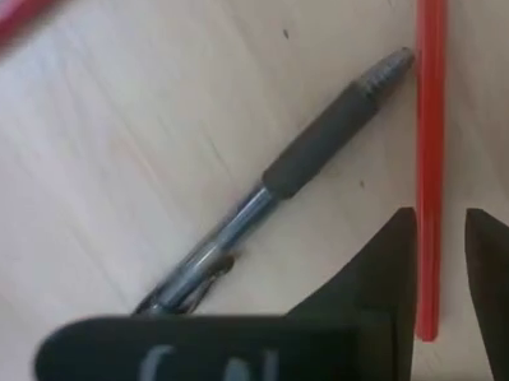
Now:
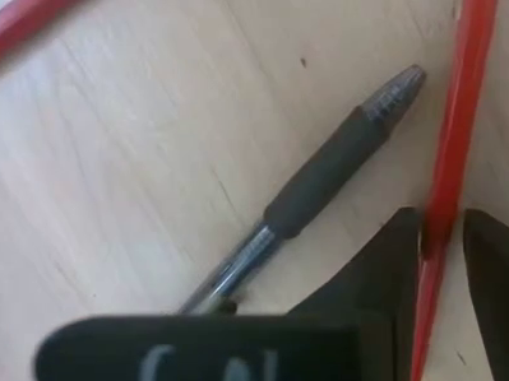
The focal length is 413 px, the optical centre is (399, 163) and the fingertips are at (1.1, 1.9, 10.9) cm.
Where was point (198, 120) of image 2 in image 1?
[193, 90]
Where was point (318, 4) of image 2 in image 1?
out of view
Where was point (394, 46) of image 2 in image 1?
[367, 16]
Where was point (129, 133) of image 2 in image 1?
[130, 103]
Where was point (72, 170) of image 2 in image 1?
[79, 138]
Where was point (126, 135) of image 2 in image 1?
[126, 105]
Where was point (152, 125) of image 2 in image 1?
[150, 96]
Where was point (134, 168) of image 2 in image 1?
[136, 137]
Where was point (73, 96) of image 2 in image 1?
[79, 70]
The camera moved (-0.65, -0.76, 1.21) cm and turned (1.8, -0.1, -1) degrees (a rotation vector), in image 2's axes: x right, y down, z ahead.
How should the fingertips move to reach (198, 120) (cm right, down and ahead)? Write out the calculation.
Match in image 1: (193, 90)
Lens distortion: small
With the camera's turn undone = (193, 90) rotated by (-1.8, 0.1, 1) degrees = (196, 100)
Disparity in y = 100 - 120 = -20 px
Pixels from centre = 100 - 163 = -63 px
Depth = (focal length * move down - pixels from centre * move ahead) / disparity = (413 * (-0.76) - (-63) * 1.21) / (-20) = (-313.88 - (-76.23)) / (-20) = -237.65 / (-20) = 11.9 cm
Right of the camera = (x - centre x) * depth / focal length = (198 - 399) * 11.9 / 413 = -5.8 cm
Down from the camera = (y - centre y) * depth / focal length = (120 - 163) * 11.9 / 413 = -1.2 cm
Offset = (right, down, depth) - fingertips = (-5.8, -1.2, 11.9) - (1.1, 1.9, 10.9) = (-6.9, -3.1, 1.0) cm
Between the fingers? no
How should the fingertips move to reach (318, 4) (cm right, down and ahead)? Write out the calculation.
Match in image 1: out of view, so can't triangulate
Depth by eye ≈ 10.0 cm
Right of the camera = (x - centre x) * depth / focal length = (318 - 399) * 10.0 / 413 = -2.0 cm
Down from the camera = (y - centre y) * depth / focal length = (4 - 163) * 10.0 / 413 = -3.8 cm
Offset = (right, down, depth) - fingertips = (-2.0, -3.8, 10.0) - (1.1, 1.9, 10.9) = (-3.1, -5.7, -0.9) cm
Between the fingers? no
